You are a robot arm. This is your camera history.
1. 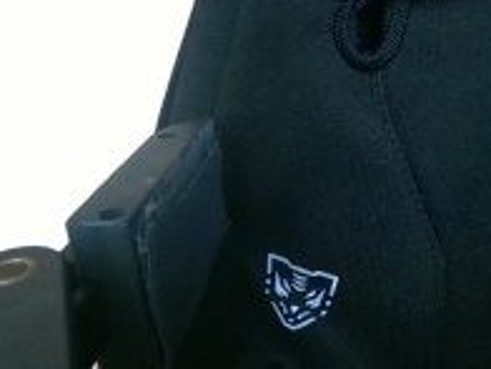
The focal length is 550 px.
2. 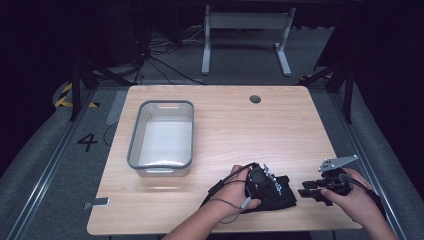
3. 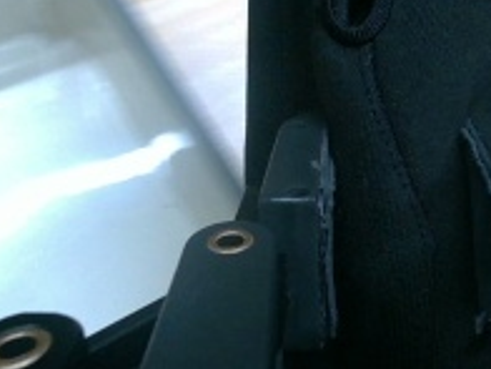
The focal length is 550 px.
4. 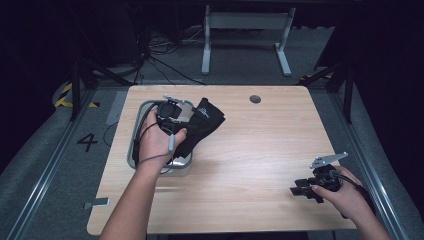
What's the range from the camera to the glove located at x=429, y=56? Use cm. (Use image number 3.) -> 8.4 cm.
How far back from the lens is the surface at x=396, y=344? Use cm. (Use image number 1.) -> 8.9 cm.
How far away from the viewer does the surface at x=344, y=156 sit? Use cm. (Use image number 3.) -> 9.0 cm.
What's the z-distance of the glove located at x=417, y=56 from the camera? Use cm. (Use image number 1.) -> 8.7 cm.
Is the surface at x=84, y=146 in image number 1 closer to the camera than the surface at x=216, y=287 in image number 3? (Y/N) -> N.
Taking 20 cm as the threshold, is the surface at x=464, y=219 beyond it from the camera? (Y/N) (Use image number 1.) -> N.
